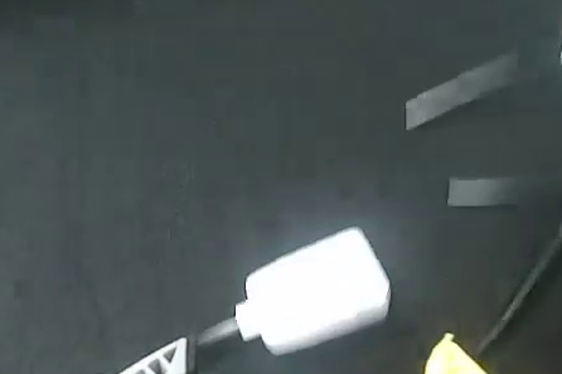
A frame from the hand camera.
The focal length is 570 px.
Give an estimate of the overall length of the white two-prong plug. Give it in centimetres. Leave out the unit. -> 5.7
What's the grasp width for the white two-prong plug in centimetres? Leave out the unit. -> 3.5
Quick one: depth of the white two-prong plug in centimetres? Leave out the unit. -> 20.8
